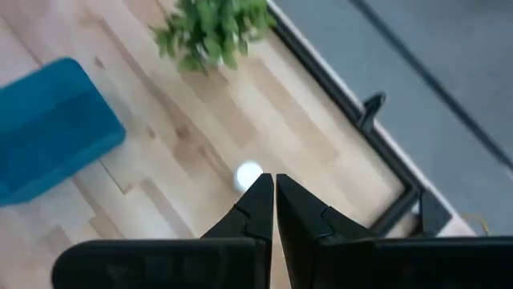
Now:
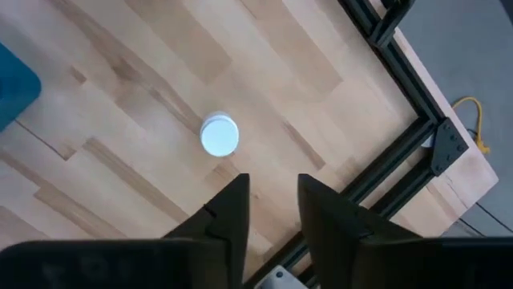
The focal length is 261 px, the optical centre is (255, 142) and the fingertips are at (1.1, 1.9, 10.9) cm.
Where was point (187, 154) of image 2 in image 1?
[218, 199]
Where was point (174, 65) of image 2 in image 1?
[219, 133]
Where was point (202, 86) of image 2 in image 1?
[237, 149]
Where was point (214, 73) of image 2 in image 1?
[246, 141]
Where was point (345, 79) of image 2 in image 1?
[341, 153]
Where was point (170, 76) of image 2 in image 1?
[214, 140]
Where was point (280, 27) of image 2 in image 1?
[293, 114]
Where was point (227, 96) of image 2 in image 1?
[254, 158]
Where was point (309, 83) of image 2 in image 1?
[314, 153]
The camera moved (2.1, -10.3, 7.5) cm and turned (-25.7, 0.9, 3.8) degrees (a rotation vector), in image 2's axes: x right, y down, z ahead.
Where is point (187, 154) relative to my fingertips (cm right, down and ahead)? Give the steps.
Match in image 1: (218, 199)
Lens distortion: small
Corrected for the turn = (218, 199) rotated by (25.7, -0.9, -3.8) degrees = (214, 83)
Shift in y = 83 - 154 = -71 px
Pixels from centre = 83 - 142 = -59 px
Depth = (focal length * move down - pixels from centre * move ahead) / shift = (261 * (-10.3) - (-59) * 7.5) / (-71) = (-2688.3 - (-442.5)) / (-71) = -2245.8 / (-71) = 31.6 cm
Right of the camera = (x - centre x) * depth / focal length = (187 - 255) * 31.6 / 261 = -8.2 cm
Down from the camera = (y - centre y) * depth / focal length = (154 - 142) * 31.6 / 261 = 1.5 cm
From the fingertips = (right, down, depth) - fingertips = (-8.2, 1.5, 31.6) - (1.1, 1.9, 10.9) = (-9.3, -0.4, 20.7) cm
Between the fingers? no
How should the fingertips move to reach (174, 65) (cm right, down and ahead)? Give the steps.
Match in image 1: (219, 133)
Lens distortion: small
Corrected for the turn = (219, 133) rotated by (25.7, -0.9, -3.8) degrees = (205, 8)
Shift in y = 8 - 65 = -57 px
Pixels from centre = 8 - 142 = -134 px
Depth = (focal length * move down - pixels from centre * move ahead) / shift = (261 * (-10.3) - (-134) * 7.5) / (-57) = (-2688.3 - (-1005)) / (-57) = -1683.3 / (-57) = 29.5 cm
Right of the camera = (x - centre x) * depth / focal length = (174 - 255) * 29.5 / 261 = -9.2 cm
Down from the camera = (y - centre y) * depth / focal length = (65 - 142) * 29.5 / 261 = -8.7 cm
From the fingertips = (right, down, depth) - fingertips = (-9.2, -8.7, 29.5) - (1.1, 1.9, 10.9) = (-10.3, -10.6, 18.6) cm
Between the fingers? no
